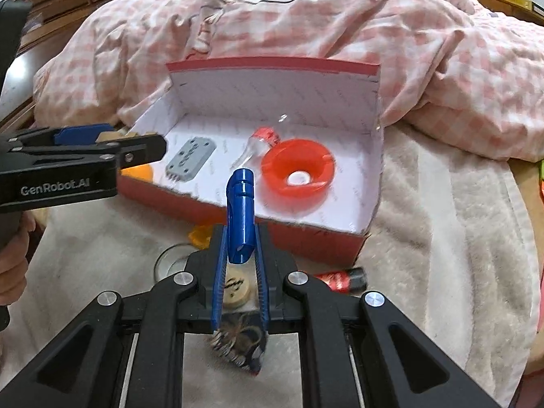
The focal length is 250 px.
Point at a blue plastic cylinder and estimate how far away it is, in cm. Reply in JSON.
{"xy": [240, 214], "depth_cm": 11.9}
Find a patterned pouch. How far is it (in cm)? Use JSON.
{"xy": [243, 346], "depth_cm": 12.4}
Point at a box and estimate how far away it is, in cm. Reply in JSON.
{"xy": [323, 242], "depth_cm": 16.0}
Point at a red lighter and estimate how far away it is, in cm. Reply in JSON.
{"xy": [341, 279], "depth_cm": 15.9}
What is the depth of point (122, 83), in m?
0.392
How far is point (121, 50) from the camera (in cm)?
37.5
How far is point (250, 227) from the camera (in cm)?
11.6
